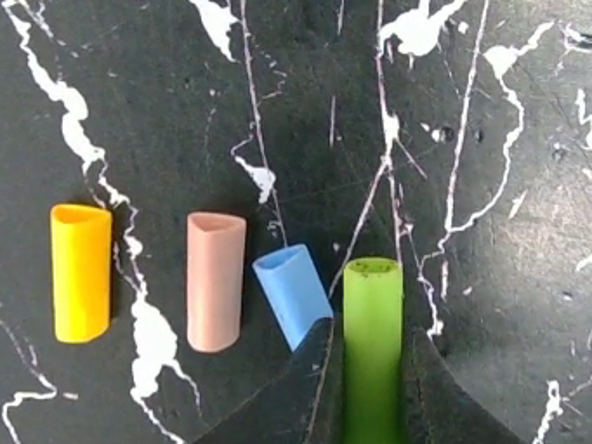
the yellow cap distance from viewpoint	6 inches
